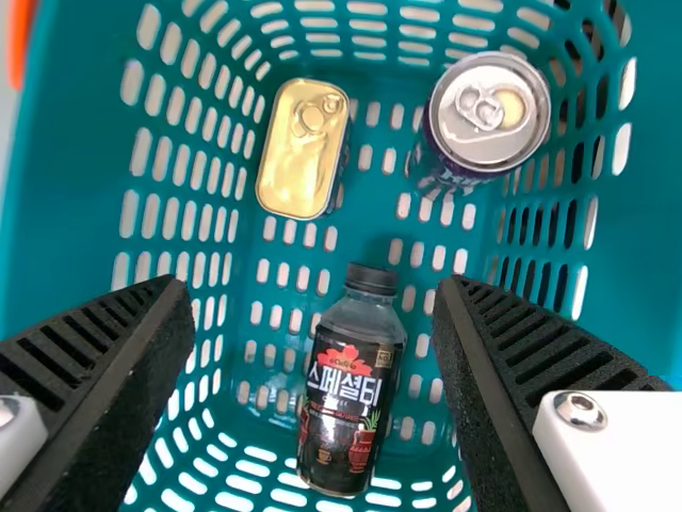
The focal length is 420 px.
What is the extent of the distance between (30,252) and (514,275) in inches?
10.22

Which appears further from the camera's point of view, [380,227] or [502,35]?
[380,227]

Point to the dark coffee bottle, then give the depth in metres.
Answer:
(355, 389), 0.283 metres

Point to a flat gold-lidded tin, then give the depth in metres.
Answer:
(303,149), 0.304 metres

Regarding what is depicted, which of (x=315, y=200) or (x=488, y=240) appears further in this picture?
(x=488, y=240)

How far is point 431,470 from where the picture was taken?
329 mm

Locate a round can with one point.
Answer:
(487, 112)

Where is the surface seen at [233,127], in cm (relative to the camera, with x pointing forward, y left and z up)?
(30.5, 7.9, 9.0)

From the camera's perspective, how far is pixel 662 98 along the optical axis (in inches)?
6.22

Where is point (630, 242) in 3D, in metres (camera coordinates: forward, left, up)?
(0.165, -0.116, 0.003)

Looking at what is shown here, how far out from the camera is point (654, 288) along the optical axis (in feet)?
0.486

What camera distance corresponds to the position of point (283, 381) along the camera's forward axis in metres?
0.363

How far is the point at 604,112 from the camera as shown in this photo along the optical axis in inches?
7.66

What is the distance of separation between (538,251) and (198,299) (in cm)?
22.8

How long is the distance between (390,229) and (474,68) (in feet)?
0.568

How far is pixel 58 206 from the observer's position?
17.6 centimetres

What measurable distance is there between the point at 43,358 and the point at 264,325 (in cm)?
28.5

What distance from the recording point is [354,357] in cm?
28.3

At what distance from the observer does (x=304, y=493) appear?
11.90 inches

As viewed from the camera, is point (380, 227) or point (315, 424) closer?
point (315, 424)
